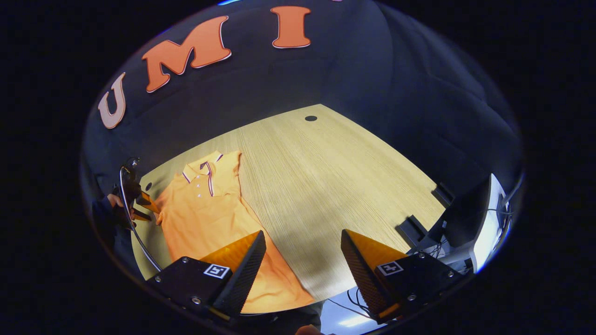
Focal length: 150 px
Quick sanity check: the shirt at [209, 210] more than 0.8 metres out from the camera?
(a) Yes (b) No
b
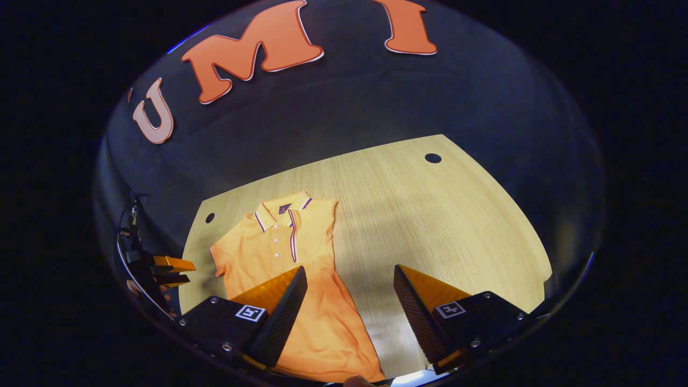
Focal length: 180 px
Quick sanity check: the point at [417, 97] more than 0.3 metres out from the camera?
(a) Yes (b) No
a
